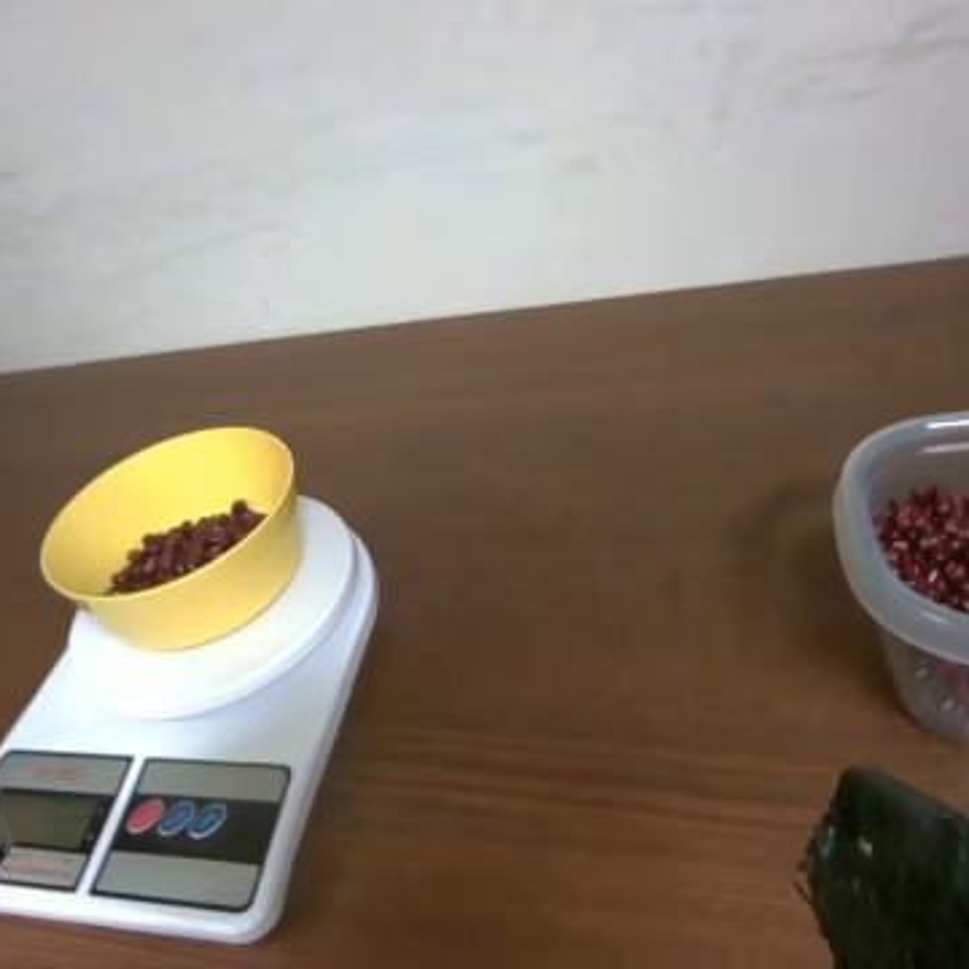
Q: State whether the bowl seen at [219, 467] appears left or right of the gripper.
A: Left, that's it.
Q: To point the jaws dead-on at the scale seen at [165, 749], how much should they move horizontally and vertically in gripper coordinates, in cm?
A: Move 10.4 cm to the left and 17.9 cm down.
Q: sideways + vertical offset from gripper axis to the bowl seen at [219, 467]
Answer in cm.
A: To line the gripper up with the bowl seen at [219, 467] in its own frame, it should move 10.0 cm to the left and 10.5 cm down.
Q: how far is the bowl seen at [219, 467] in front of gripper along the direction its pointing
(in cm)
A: 33.3 cm forward.
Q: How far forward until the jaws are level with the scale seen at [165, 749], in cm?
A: 21.0 cm ahead.
